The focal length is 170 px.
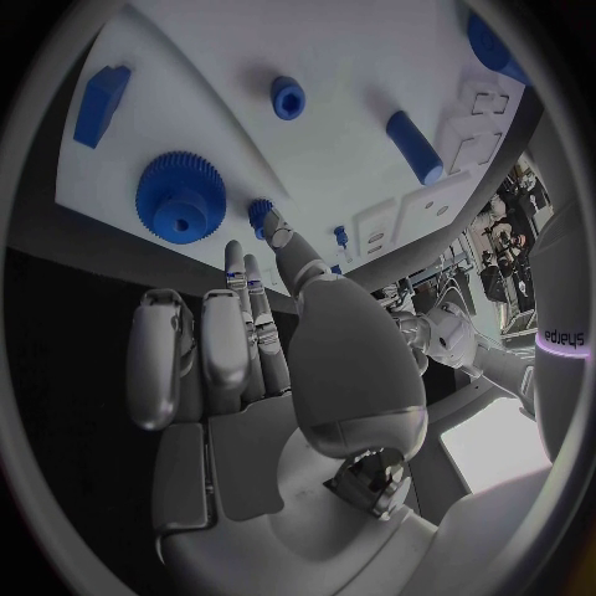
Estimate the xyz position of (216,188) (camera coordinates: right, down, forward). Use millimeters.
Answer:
(-47, -53, 86)

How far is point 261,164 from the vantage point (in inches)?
3.72

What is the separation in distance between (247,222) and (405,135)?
0.13 meters

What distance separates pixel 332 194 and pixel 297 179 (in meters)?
0.04

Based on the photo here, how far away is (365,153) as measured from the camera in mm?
95

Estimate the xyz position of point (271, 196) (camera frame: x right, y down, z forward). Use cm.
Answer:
(-1.7, -6.3, 12.1)

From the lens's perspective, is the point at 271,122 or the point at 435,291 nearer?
the point at 271,122

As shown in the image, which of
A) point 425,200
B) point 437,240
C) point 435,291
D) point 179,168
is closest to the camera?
point 179,168

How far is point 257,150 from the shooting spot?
3.36 inches

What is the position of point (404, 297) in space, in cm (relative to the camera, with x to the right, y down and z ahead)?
(93.6, 0.0, 123.0)

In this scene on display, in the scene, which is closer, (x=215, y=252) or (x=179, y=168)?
(x=179, y=168)

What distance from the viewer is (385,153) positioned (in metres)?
0.09

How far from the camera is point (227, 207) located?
115 millimetres

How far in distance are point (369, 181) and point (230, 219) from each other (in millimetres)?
126

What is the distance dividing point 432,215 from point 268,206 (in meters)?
0.25

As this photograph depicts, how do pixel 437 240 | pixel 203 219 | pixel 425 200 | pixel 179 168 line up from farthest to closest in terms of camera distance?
pixel 437 240
pixel 425 200
pixel 203 219
pixel 179 168

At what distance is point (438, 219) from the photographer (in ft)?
0.68

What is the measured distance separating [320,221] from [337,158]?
0.07m

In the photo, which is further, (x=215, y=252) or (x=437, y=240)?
(x=437, y=240)

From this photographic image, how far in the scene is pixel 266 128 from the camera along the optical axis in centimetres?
6.8

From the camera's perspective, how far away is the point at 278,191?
0.12 metres

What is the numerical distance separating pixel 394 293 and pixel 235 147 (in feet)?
5.68

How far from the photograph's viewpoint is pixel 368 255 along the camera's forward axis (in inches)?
10.20
